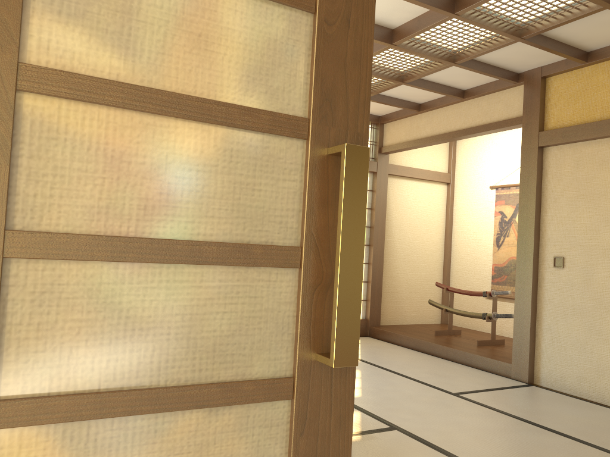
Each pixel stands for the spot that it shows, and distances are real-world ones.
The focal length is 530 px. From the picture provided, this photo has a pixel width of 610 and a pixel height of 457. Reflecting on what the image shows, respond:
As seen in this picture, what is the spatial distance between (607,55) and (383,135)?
3.14m

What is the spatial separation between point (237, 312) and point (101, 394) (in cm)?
19

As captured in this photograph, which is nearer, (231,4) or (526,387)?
(231,4)

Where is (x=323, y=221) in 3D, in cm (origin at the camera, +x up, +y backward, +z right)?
(1, -74, 3)

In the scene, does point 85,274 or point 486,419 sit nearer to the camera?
point 85,274

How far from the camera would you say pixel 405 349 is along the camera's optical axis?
6.27 m

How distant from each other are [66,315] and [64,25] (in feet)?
1.07

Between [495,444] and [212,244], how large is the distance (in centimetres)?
317

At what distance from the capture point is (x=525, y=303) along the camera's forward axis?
499 cm

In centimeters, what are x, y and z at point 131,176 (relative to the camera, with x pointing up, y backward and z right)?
(6, -63, -21)

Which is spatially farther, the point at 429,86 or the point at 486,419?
the point at 429,86

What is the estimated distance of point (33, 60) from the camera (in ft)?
1.89

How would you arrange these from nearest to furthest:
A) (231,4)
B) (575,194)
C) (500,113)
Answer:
(231,4), (575,194), (500,113)

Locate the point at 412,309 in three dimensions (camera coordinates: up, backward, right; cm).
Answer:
(-116, -756, 154)

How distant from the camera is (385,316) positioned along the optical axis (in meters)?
7.32

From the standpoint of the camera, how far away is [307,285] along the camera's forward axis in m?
0.73

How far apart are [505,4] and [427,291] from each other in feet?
15.4

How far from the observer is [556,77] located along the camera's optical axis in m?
4.96

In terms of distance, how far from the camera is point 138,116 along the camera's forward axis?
2.07 ft

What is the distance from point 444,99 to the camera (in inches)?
242

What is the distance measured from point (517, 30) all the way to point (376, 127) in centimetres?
318

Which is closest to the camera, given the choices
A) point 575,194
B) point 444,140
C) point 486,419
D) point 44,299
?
point 44,299

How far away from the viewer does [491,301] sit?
7.13 meters
